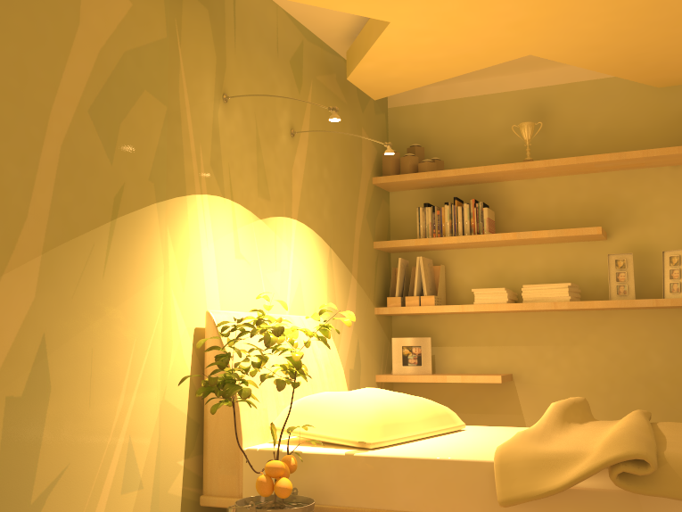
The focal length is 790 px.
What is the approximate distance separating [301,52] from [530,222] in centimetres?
174

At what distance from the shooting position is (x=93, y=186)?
8.38ft

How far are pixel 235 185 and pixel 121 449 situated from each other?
1231mm

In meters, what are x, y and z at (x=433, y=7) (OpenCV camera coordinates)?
(0.39, -1.04, 3.29)

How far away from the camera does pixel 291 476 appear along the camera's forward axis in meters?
2.82

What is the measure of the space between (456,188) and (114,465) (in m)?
2.99

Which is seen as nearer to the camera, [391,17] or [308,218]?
[391,17]

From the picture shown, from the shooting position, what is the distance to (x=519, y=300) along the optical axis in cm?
473

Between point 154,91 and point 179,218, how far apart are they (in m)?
0.48

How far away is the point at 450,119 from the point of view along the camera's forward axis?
5.01m

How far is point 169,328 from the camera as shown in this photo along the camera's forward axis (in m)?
2.89

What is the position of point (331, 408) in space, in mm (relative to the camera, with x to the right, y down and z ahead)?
(-37, 576, 3017)

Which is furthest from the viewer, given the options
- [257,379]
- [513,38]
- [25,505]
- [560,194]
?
[560,194]

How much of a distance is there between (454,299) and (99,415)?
2.79m

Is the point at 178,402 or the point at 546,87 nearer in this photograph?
the point at 178,402

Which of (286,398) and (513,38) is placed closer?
(286,398)

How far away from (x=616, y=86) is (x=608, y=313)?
4.37 feet

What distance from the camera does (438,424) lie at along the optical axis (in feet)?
10.7

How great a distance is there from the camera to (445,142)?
197 inches

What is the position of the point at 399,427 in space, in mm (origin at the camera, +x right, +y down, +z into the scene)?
(222, 646, 3001)

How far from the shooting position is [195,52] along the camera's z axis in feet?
10.3

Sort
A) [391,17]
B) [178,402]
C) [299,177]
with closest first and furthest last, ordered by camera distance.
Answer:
[178,402], [391,17], [299,177]

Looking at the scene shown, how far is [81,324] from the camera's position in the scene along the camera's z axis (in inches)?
97.5
